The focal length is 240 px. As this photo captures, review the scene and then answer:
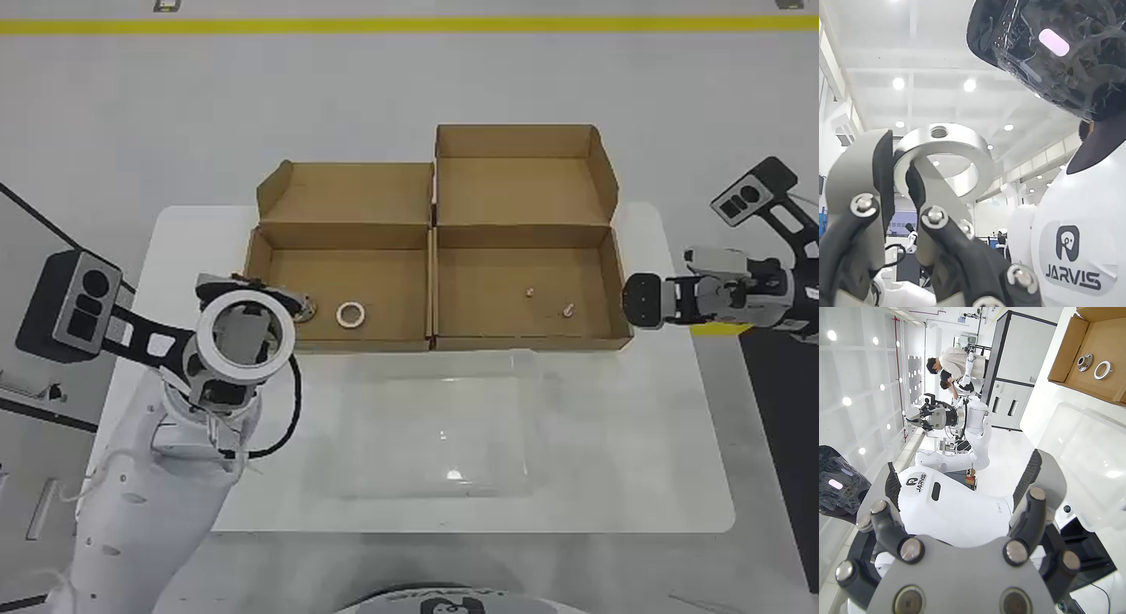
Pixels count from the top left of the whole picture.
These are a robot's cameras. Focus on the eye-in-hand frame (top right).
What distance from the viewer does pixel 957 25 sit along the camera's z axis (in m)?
4.75

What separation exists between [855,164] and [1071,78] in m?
0.27

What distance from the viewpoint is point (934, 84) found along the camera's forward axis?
20.224 feet

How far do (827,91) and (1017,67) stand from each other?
6344mm

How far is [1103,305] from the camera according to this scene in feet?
0.67

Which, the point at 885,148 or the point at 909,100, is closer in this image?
the point at 885,148

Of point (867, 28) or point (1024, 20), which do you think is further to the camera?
point (867, 28)

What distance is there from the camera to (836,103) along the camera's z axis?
563.4cm

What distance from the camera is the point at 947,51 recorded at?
5.22 metres

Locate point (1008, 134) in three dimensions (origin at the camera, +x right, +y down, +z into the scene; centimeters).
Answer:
(112.2, -61.1, 846.0)

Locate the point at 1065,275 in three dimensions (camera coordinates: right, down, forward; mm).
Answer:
(81, 108, 240)

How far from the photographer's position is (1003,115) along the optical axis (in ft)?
24.44

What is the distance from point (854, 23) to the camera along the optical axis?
13.974ft

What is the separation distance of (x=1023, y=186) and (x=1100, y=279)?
908.7 centimetres

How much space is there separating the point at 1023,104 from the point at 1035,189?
3340 mm

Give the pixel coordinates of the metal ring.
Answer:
(970, 146)

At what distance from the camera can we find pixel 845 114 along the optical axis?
18.614 ft

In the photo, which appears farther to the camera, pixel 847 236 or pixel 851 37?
pixel 851 37
